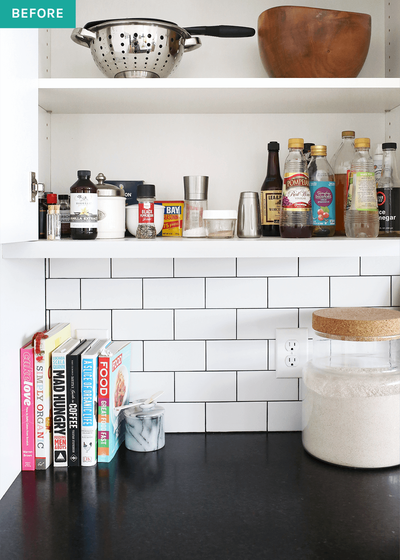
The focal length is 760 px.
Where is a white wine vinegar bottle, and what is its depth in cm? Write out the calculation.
Position in the image: (361, 194)
Endpoints: (361, 237), (362, 138)
Size in pixels = sqrt((362 - 361)^2 + (237 - 138)^2) = 99 px
Physical size: about 22.6 cm
Distance from the camera = focal length * physical size / size in pixels = 760 * 22.6 / 99 = 173.5 cm
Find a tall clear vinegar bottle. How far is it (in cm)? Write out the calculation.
Position in the image: (343, 177)
Endpoints: (337, 235), (346, 130)
Size in pixels = sqrt((346 - 337)^2 + (235 - 130)^2) = 105 px
Physical size: about 25.8 cm
Distance from the camera = focal length * physical size / size in pixels = 760 * 25.8 / 105 = 186.7 cm
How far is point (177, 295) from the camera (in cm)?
196.5
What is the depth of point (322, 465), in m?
1.804
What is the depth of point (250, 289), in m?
1.969
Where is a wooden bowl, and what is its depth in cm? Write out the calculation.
Position in the image: (313, 43)
Endpoints: (258, 40), (368, 43)
Size in pixels = sqrt((368 - 258)^2 + (43 - 40)^2) = 110 px
Physical size: about 25.3 cm
Distance from the camera = focal length * physical size / size in pixels = 760 * 25.3 / 110 = 174.8 cm
